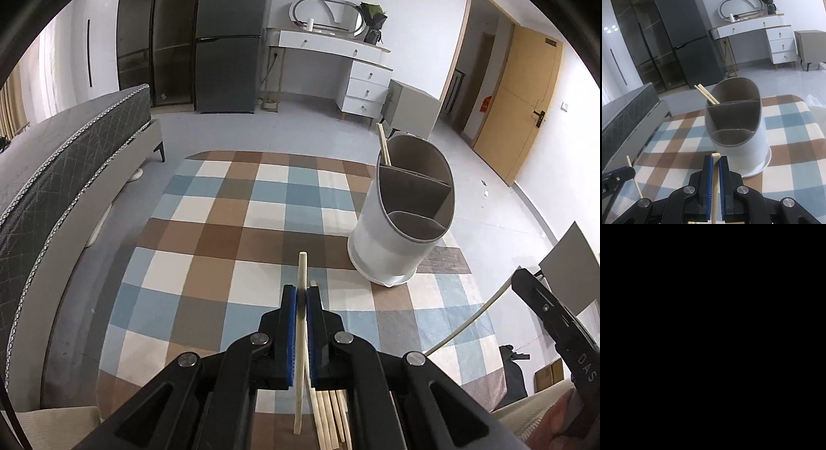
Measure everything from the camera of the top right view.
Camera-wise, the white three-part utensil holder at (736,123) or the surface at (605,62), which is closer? the white three-part utensil holder at (736,123)
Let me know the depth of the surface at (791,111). 16.6 in
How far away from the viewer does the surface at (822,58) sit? 51.3 in
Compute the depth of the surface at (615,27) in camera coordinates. 68.3 in
